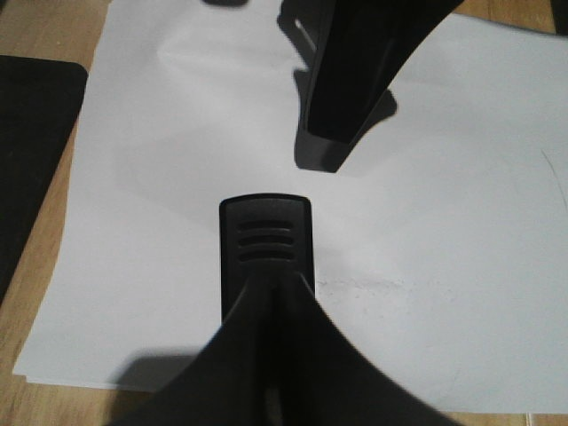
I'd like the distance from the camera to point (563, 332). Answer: about 204 millimetres
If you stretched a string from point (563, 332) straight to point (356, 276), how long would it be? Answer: about 96 millimetres
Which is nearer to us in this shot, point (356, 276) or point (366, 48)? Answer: point (366, 48)
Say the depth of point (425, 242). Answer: about 225 millimetres
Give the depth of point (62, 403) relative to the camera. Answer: about 203 millimetres
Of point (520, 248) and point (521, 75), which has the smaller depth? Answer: point (520, 248)
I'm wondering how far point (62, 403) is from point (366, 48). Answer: about 205 millimetres
